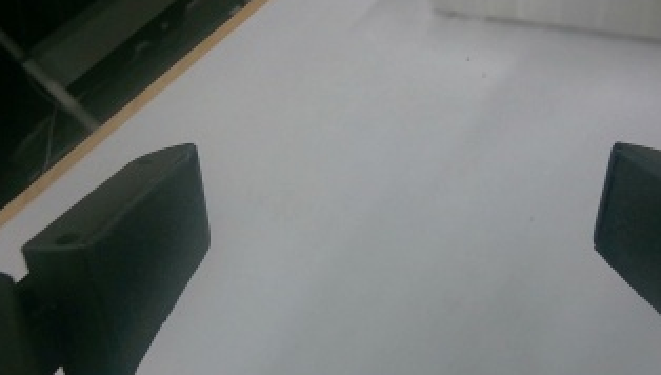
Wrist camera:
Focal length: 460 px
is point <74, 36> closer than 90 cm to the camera no
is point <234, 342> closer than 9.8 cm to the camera no
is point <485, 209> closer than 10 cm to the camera no
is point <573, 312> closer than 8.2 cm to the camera no
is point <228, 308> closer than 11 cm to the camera no
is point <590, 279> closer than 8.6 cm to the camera no
